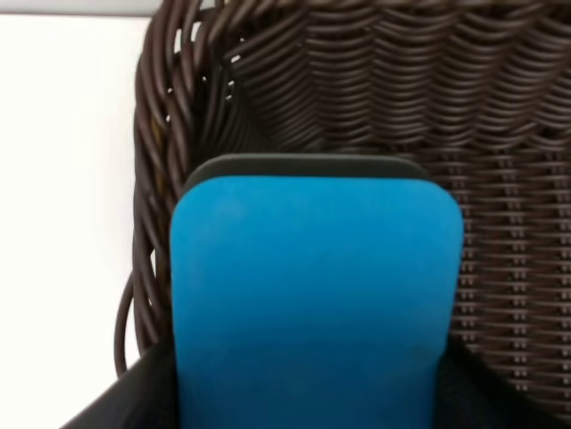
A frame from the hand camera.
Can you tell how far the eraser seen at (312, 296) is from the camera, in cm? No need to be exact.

10 cm

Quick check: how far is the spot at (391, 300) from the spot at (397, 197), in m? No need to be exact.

0.02 m

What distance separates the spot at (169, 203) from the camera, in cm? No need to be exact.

17 cm

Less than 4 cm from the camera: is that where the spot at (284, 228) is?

No

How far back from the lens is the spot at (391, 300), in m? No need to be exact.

0.10 m

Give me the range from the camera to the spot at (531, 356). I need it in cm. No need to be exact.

28 cm

